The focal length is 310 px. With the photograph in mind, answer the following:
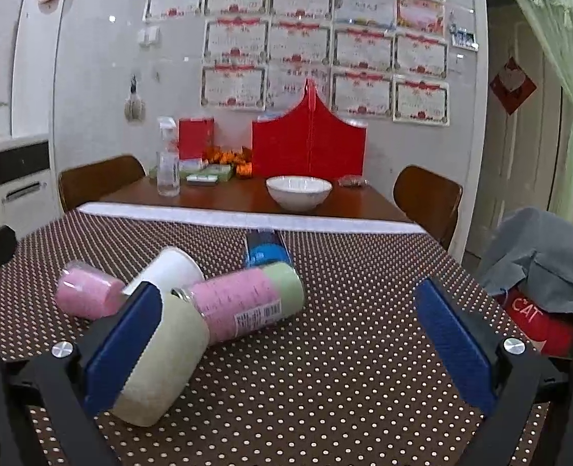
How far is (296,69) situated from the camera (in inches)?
46.11

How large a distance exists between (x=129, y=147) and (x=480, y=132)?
166.9 cm

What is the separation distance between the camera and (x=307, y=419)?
233mm

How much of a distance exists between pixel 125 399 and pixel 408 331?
30.7 cm

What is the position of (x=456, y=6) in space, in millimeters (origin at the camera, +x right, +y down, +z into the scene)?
(809, -1033, 1031)

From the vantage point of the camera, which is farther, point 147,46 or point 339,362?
point 147,46

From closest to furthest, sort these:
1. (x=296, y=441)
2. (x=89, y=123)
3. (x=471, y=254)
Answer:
(x=296, y=441), (x=89, y=123), (x=471, y=254)

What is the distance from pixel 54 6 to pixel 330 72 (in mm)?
1493

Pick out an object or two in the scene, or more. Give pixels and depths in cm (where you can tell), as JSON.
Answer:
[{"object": "pink cup", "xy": [89, 294], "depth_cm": 29.4}, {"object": "pale green cup", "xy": [160, 368], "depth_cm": 20.8}, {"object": "grey jacket", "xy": [568, 271]}]

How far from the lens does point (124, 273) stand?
16.99 inches

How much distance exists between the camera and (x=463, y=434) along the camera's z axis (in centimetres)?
19.9

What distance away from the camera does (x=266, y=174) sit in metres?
1.140

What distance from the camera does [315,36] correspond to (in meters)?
1.118

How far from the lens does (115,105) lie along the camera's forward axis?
1208mm

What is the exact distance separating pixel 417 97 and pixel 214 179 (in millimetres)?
937

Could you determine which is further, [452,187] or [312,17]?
[312,17]

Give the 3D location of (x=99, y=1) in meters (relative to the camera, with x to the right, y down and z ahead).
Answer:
(-0.923, -1.078, 1.007)

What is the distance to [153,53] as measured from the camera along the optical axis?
1.131m
